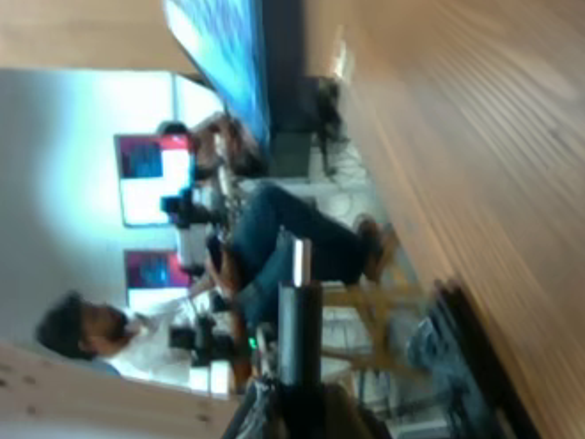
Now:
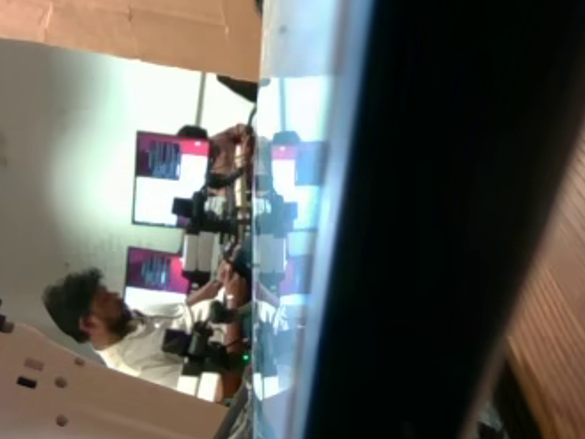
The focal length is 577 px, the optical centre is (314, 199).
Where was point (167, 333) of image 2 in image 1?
[171, 330]
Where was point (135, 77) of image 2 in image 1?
[108, 85]
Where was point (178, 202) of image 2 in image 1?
[165, 200]
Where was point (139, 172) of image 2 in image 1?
[122, 176]
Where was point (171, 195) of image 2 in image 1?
[157, 194]
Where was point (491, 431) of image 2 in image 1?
[461, 381]
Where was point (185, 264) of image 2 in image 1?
[181, 259]
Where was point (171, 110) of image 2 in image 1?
[147, 111]
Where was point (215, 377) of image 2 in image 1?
[225, 367]
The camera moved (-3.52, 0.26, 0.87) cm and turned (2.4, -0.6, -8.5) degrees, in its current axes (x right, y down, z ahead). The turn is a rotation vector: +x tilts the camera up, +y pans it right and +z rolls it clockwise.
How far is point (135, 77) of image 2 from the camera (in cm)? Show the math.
In image 1: (108, 85)
Lens distortion: small
With the camera's turn undone = (108, 85) rotated by (-2.4, 0.6, 8.5) degrees = (134, 82)
Disparity in y = 82 - 77 = 5 px, too small to triangulate
Depth by eye ≈ 410.6 cm
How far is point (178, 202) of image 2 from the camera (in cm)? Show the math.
In image 1: (165, 200)
Lens distortion: small
With the camera's turn undone = (165, 200) rotated by (-2.4, 0.6, 8.5) degrees = (171, 203)
Disparity in x = 171 - 178 = -7 px, too small to triangulate
Depth by eye ≈ 347.1 cm
